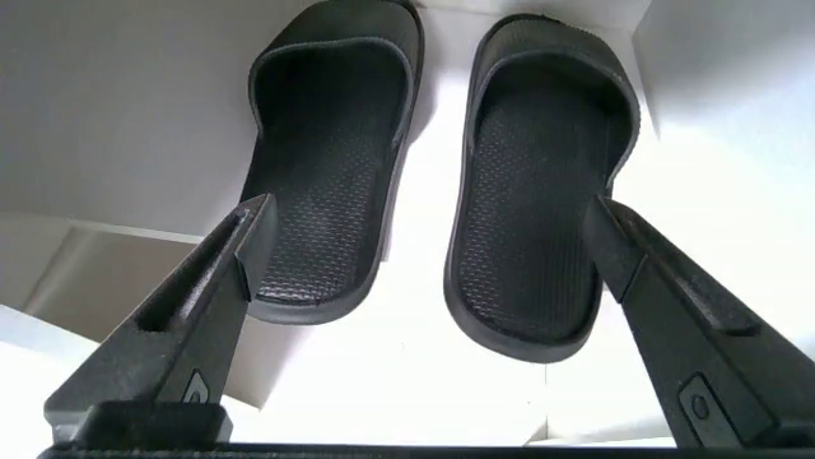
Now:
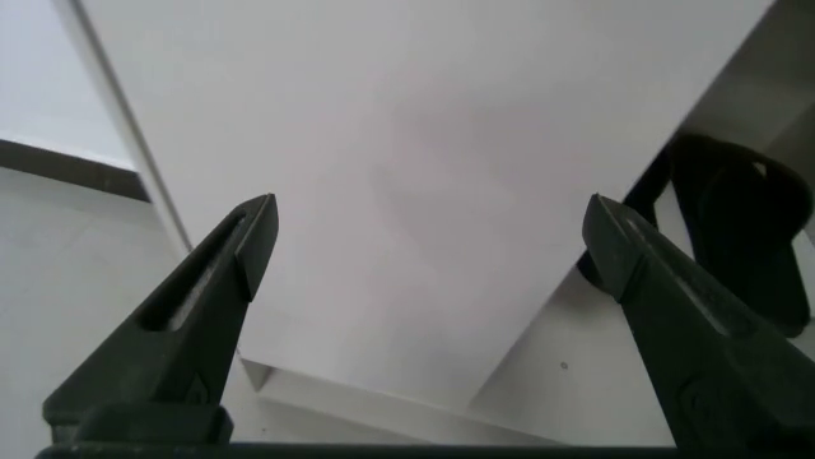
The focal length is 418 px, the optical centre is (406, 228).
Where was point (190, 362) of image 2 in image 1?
on the gripper
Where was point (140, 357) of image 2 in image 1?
on the gripper
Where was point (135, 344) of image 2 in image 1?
on the gripper
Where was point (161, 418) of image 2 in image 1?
on the gripper
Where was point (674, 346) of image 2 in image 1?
on the gripper
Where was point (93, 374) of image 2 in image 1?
on the gripper
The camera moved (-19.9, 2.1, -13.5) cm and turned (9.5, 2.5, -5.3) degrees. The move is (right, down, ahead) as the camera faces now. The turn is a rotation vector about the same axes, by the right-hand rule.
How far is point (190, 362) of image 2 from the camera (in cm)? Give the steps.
Match in image 1: it moves with the camera, so can't triangulate
Depth ≈ 7.5 cm
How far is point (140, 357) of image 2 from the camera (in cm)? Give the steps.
Match in image 1: it moves with the camera, so can't triangulate
Depth ≈ 6.9 cm
